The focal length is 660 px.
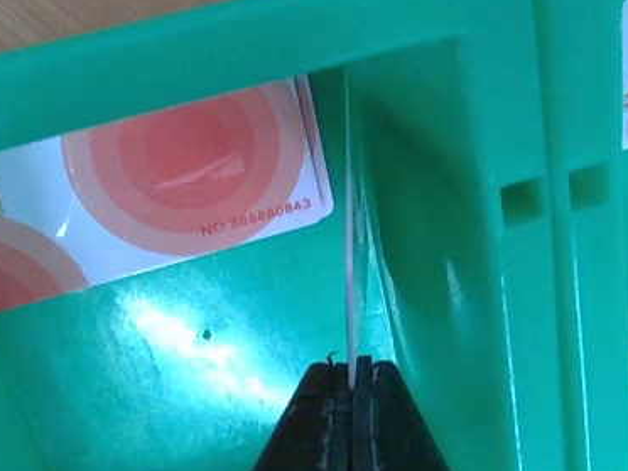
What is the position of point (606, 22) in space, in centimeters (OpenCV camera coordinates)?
(3.7, -2.7, 7.9)

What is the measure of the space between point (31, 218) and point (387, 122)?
8.3 cm

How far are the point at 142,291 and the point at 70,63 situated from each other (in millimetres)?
103

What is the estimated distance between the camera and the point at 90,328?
0.558 ft

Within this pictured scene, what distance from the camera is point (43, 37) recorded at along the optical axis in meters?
0.141

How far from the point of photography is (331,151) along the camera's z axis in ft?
0.520

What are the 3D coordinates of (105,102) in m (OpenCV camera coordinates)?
(-0.023, -0.015, 0.074)

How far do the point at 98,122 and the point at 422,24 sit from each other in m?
0.039

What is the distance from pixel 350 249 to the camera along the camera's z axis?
162 mm

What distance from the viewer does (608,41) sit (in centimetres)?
8.1

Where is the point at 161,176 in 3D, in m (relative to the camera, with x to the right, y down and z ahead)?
(-0.035, -0.014, 0.152)

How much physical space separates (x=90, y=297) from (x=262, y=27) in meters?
0.112

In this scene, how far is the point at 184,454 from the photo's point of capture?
7.60 inches

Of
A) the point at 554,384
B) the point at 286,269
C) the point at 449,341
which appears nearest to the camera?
the point at 554,384

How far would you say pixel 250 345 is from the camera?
18.1 cm

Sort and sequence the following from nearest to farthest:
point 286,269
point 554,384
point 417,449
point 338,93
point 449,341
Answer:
1. point 417,449
2. point 554,384
3. point 449,341
4. point 338,93
5. point 286,269

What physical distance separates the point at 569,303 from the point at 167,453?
13.2cm

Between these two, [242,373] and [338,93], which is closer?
[338,93]

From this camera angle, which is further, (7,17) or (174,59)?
(7,17)

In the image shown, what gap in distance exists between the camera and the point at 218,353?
0.593ft

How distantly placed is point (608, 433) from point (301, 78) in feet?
0.309

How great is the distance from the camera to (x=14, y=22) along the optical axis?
0.139 metres
